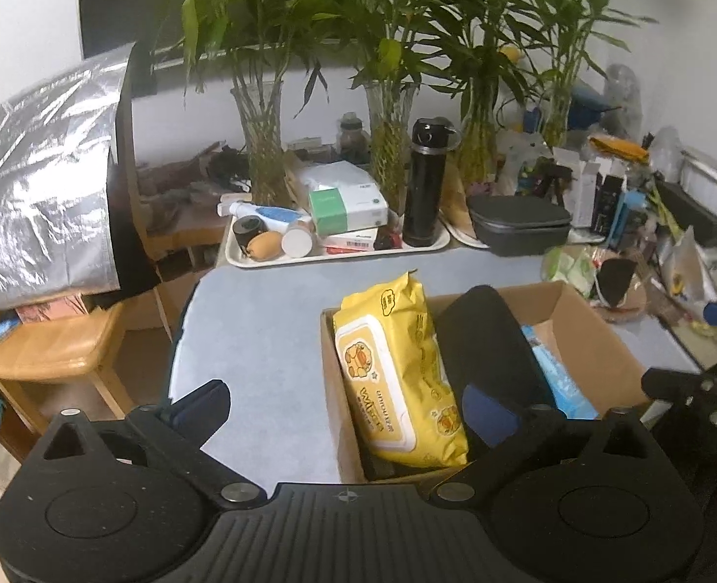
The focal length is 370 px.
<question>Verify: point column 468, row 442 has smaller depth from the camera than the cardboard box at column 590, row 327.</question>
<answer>yes</answer>
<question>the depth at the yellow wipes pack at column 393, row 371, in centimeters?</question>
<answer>It's about 22.1cm away.</answer>
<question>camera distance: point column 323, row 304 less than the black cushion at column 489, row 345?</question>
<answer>no</answer>
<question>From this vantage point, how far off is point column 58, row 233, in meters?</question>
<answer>Approximately 0.490m.</answer>
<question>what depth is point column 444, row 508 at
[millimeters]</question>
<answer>57mm from the camera.</answer>
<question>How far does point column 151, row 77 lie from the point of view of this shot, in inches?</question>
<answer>Maybe 25.7in.</answer>
